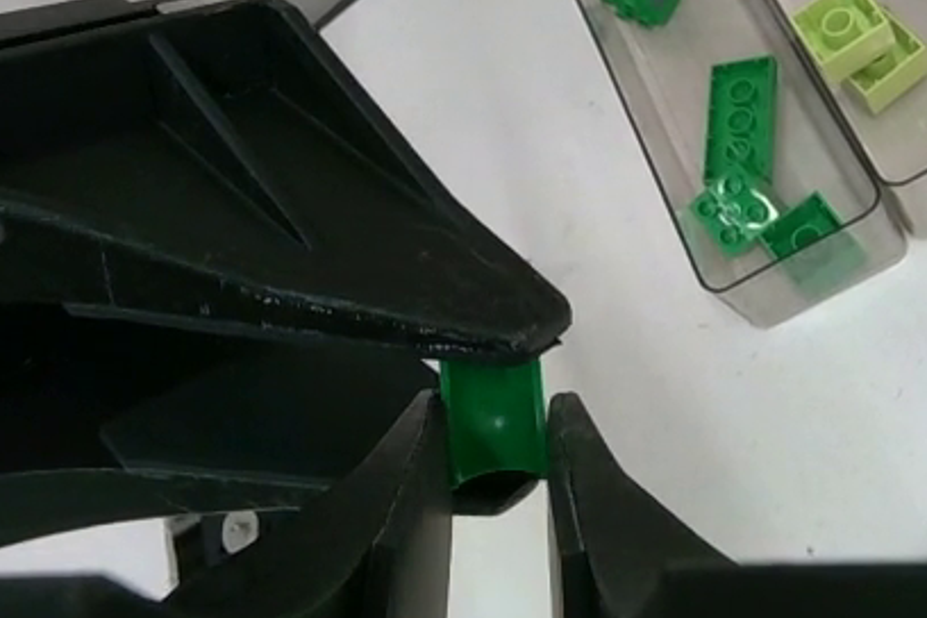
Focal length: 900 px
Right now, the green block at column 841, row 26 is 12 inches from the gripper tips.
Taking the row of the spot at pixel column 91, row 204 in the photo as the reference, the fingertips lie below it.
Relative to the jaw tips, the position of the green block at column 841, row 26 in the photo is higher.
